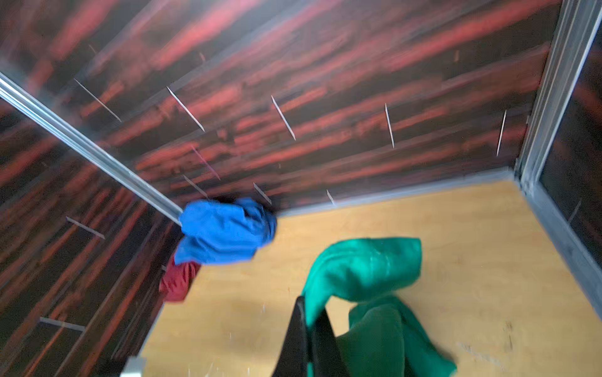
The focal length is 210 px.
In order to be centred horizontally, the red cloth near column 180, row 274 would have to be shifted to the right.
Shifting the red cloth near column 180, row 274 onto where the blue cloth near column 226, row 231 is means going, along the camera's axes, 0.185 m to the right, 0.156 m up and 0.050 m back.
